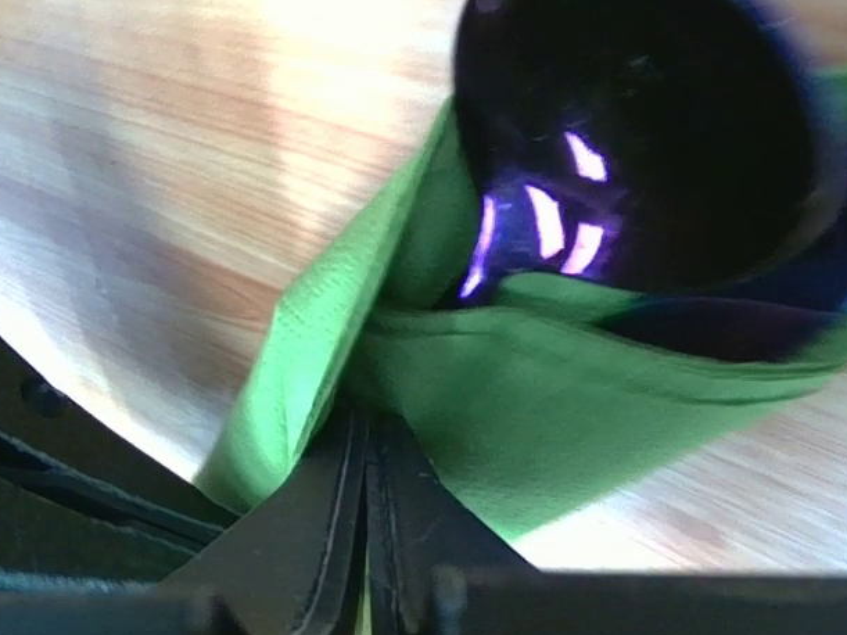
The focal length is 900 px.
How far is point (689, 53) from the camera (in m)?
0.085
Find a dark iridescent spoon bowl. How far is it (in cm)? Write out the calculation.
Position in the image: (652, 139)
Endpoints: (455, 109), (828, 109)
Apparent size = 828 − 455 = 373 px
Physical size ≈ 3.9 cm
Distance from the camera = focal length × physical size ÷ apparent size = 900 × 3.9 ÷ 373 = 9.4 cm
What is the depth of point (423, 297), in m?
0.124
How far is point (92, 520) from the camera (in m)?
0.152
